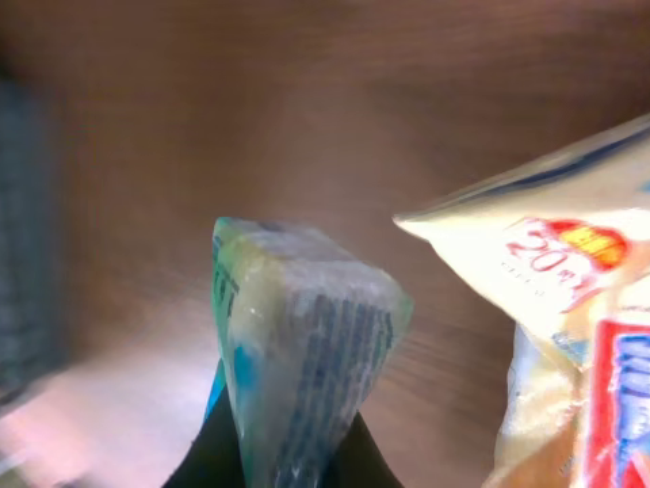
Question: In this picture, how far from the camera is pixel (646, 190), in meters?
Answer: 0.123 m

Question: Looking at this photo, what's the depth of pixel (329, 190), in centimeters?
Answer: 25.9 cm

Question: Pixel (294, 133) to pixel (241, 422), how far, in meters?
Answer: 0.217 m

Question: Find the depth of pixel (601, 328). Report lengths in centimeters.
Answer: 14.5 cm

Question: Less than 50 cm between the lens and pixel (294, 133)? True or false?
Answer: True

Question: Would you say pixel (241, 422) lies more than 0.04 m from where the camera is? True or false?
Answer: True

